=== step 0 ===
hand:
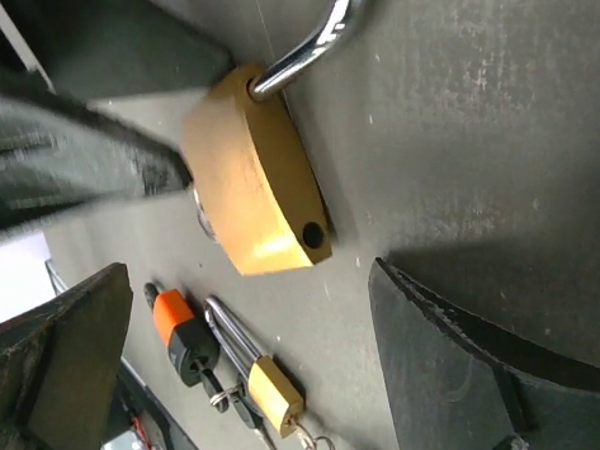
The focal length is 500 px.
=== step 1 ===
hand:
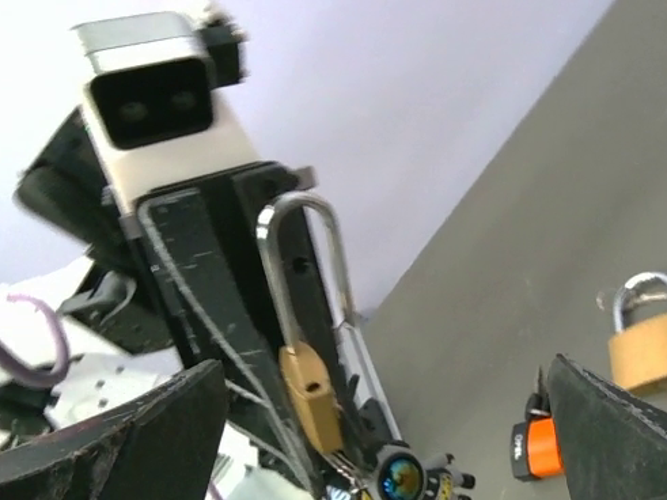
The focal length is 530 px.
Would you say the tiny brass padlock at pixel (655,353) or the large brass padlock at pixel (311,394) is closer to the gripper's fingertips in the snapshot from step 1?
the large brass padlock
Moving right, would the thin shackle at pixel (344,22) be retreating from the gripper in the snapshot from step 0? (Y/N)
Y
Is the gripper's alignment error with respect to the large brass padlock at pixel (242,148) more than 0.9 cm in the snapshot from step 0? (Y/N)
Y
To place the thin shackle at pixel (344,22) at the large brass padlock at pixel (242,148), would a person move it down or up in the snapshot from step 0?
down
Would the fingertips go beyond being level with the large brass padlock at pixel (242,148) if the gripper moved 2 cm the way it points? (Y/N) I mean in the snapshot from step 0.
N
